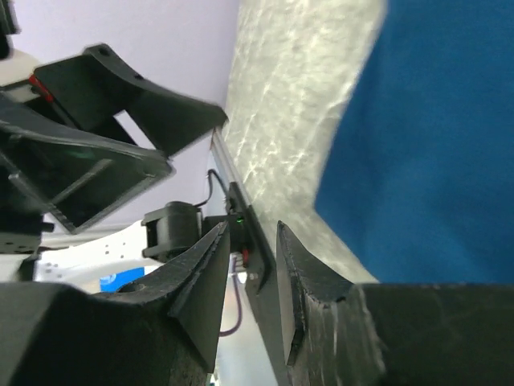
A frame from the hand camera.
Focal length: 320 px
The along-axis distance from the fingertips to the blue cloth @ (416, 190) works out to 3.4 centimetres.
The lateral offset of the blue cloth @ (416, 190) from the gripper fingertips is 9.2 centimetres right.
